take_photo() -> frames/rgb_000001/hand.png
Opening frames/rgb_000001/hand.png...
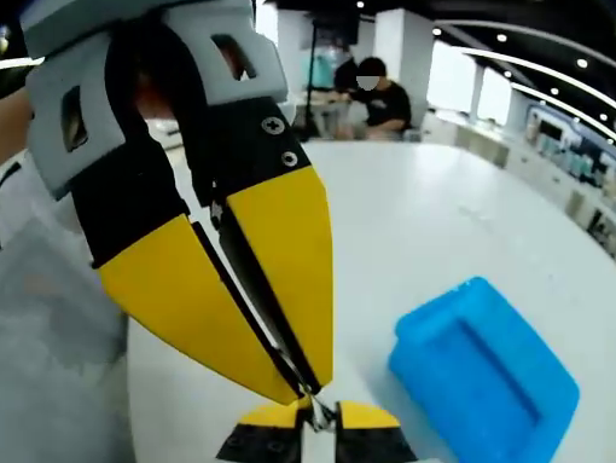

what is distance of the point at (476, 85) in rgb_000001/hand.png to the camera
roughly 372.7 centimeters
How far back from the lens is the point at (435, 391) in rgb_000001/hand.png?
roughly 13.9 centimeters
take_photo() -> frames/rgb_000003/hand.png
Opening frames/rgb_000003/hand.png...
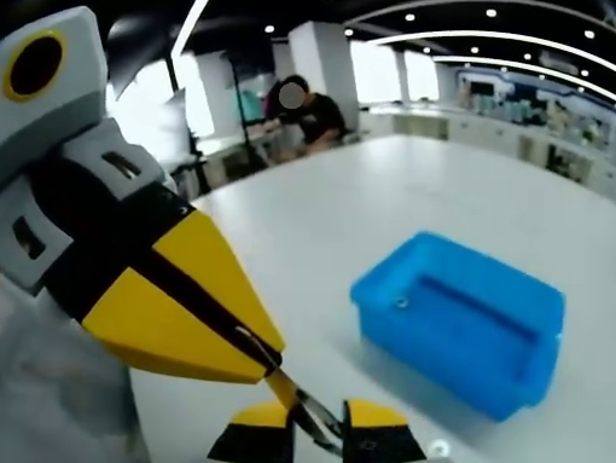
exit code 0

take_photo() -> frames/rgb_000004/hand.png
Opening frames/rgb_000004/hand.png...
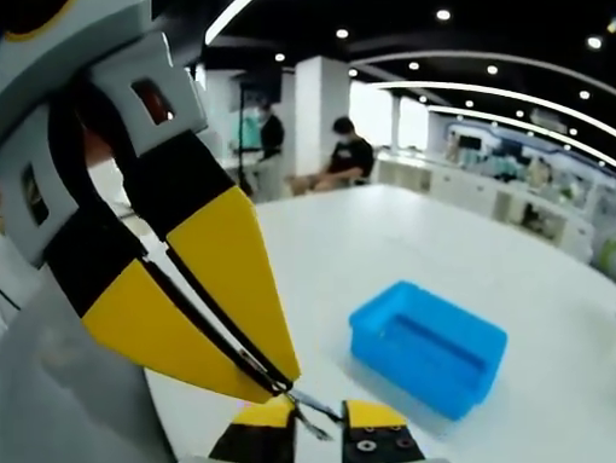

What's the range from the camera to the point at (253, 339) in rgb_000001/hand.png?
roughly 5.5 centimeters
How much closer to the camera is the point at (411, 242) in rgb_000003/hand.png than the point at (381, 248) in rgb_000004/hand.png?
31.7 centimeters
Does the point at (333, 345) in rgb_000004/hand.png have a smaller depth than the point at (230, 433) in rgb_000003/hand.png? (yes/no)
no
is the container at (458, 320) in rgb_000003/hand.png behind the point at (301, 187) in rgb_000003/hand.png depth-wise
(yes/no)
no
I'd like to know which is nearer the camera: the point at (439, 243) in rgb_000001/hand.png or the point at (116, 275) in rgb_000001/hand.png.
the point at (116, 275) in rgb_000001/hand.png
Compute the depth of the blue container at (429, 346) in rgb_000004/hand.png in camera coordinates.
roughly 27.9 centimeters
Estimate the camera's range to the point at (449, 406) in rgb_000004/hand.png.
roughly 18.1 centimeters
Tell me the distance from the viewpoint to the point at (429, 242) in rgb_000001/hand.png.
roughly 34.9 centimeters
